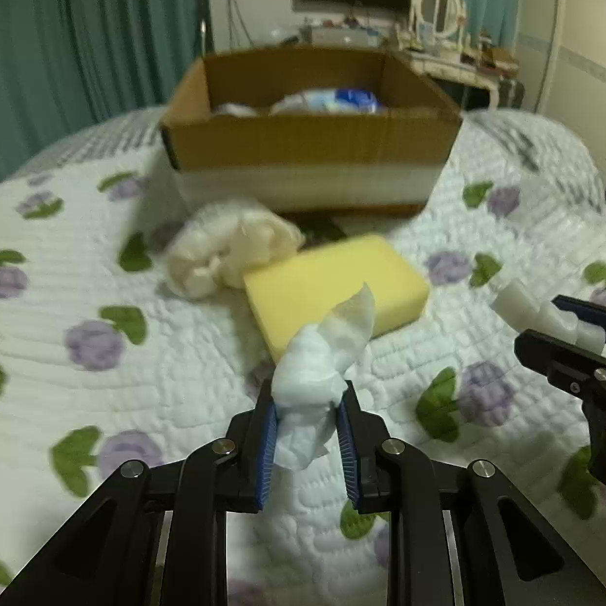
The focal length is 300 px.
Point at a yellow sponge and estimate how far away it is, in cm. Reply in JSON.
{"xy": [292, 292], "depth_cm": 18.3}
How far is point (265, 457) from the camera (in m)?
0.08
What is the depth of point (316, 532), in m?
0.13
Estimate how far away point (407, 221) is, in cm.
26.4
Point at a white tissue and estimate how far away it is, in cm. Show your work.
Location: (308, 381)
Edge pixels: (281, 359), (345, 384)
Size in the image = √((345 - 281)² + (384 - 359)²) = 69 px
True size ≈ 2.7 cm
Distance from the camera = focal length × true size / size in the image = 300 × 2.7 / 69 = 11.7 cm
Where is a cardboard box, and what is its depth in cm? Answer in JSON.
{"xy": [292, 162], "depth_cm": 19.1}
